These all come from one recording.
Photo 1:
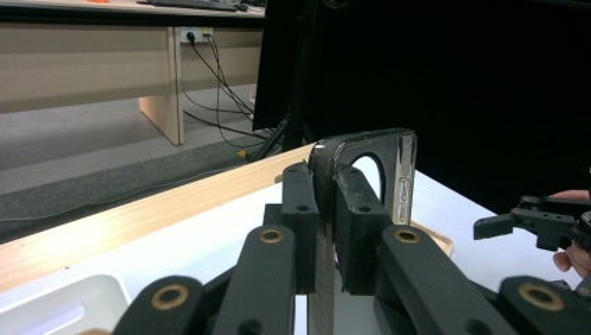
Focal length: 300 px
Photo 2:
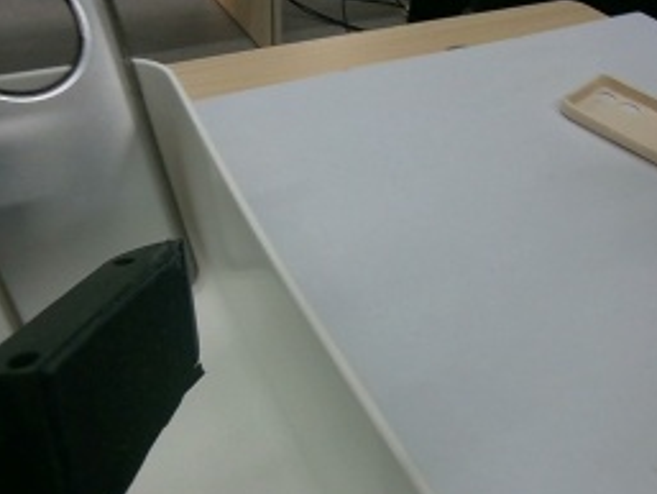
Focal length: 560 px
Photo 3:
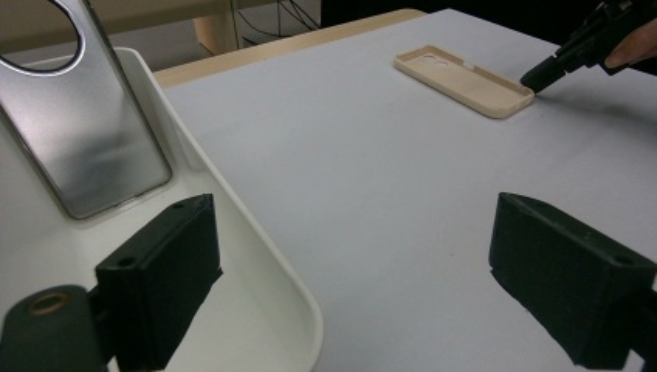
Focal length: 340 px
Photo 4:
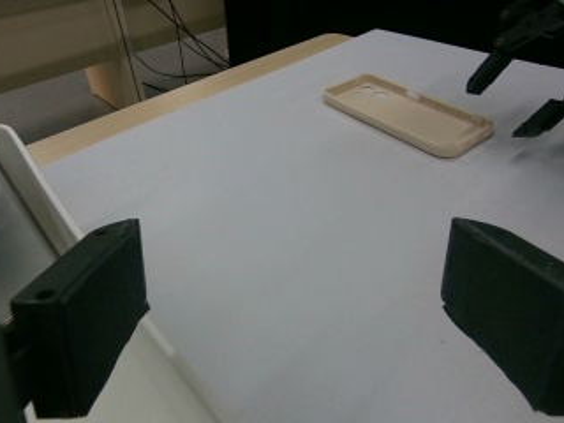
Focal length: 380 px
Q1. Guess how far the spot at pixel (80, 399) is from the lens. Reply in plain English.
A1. The camera is 0.07m from the spot at pixel (80, 399).

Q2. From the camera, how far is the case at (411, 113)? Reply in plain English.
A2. Somewhere near 0.41m.

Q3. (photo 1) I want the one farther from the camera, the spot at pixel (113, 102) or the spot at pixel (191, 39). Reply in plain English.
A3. It would be the spot at pixel (113, 102).

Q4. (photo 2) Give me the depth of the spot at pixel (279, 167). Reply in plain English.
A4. Maybe 0.36m.

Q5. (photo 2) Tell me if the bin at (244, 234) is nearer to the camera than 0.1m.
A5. No.

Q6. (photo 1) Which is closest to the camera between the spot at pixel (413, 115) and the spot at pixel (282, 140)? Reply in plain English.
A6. The spot at pixel (413, 115) is closer to the camera.

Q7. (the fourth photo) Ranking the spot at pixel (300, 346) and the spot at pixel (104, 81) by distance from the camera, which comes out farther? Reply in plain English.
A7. That would be the spot at pixel (104, 81).

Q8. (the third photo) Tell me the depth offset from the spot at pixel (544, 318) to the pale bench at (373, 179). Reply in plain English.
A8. 0.21m behind.

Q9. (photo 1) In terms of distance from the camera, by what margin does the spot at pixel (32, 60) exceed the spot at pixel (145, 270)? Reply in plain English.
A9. Approximately 0.85m.

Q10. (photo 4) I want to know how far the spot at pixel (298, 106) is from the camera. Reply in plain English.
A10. Estimated at 0.44m.

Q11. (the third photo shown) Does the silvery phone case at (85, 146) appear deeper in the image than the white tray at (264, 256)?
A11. Yes.

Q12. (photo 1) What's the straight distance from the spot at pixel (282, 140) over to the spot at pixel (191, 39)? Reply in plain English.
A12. They're about 0.70m apart.

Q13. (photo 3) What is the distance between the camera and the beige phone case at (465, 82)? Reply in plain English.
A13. Around 0.42m.

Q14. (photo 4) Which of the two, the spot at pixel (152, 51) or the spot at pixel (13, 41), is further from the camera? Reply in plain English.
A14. My answer is the spot at pixel (152, 51).

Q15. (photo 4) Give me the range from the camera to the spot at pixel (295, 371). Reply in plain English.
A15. Its depth is about 0.20m.

